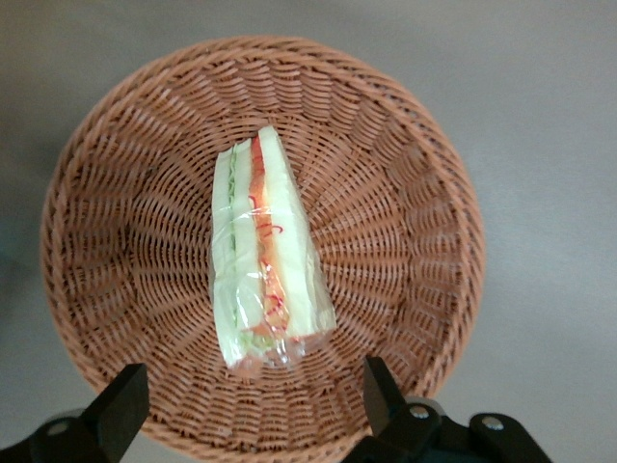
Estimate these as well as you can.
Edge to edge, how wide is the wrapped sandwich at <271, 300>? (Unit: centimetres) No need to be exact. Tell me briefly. 5 cm
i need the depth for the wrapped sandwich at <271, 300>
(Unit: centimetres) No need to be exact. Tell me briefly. Roughly 18 cm from the viewpoint.
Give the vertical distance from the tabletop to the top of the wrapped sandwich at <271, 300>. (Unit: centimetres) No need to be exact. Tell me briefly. It reaches 14 cm.
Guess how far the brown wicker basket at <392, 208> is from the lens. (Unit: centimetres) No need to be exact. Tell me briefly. 28 cm from the camera.
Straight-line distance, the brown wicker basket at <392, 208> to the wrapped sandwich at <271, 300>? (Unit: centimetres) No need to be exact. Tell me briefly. Somewhere around 14 cm.
